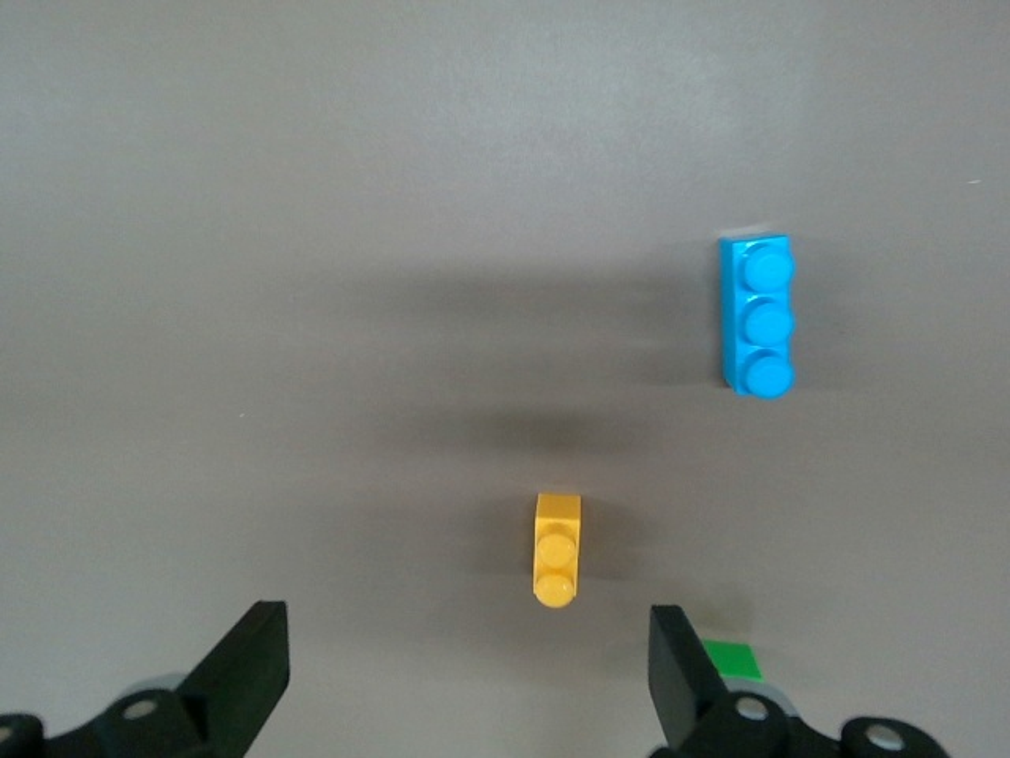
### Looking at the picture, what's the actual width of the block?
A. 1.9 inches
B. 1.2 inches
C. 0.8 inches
B

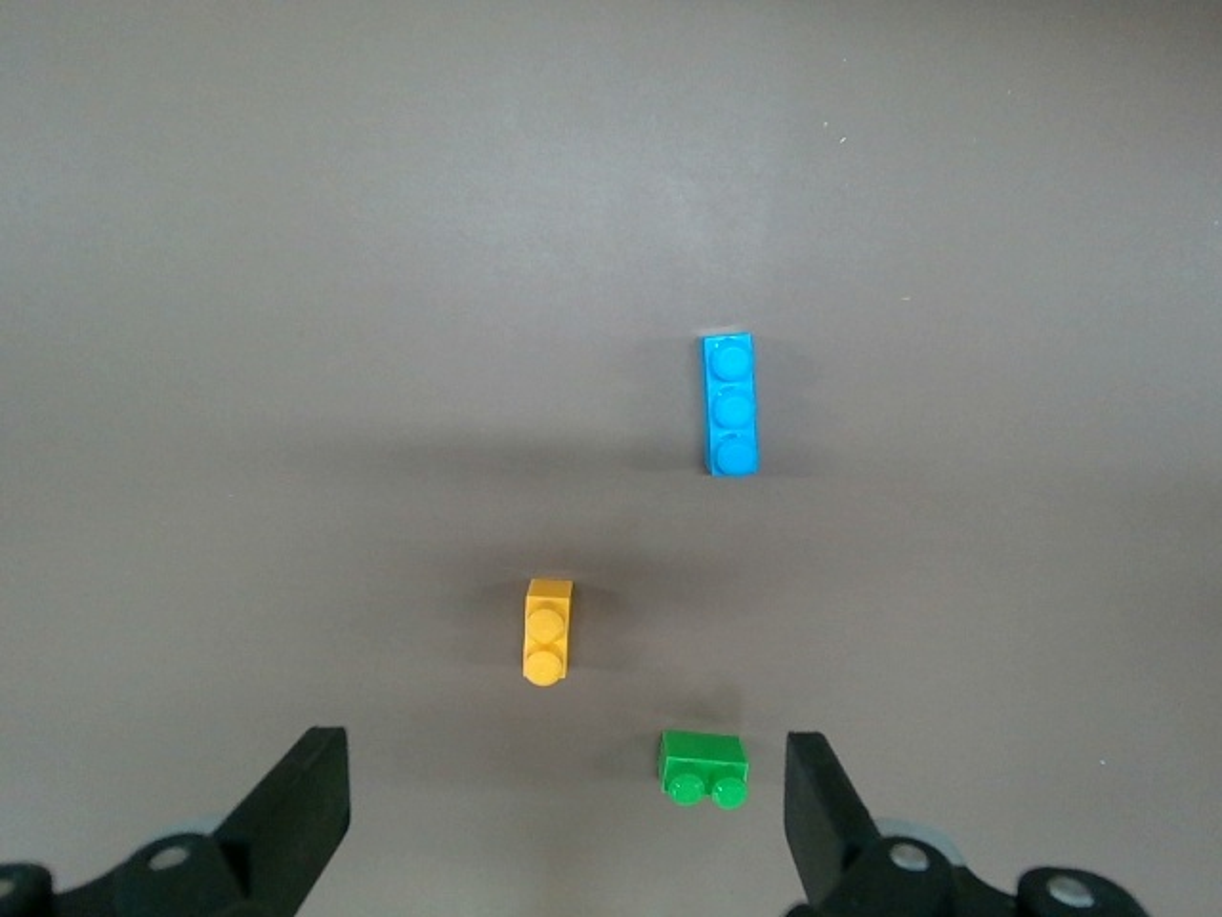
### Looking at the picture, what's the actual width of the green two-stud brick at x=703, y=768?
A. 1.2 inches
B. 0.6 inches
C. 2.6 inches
C

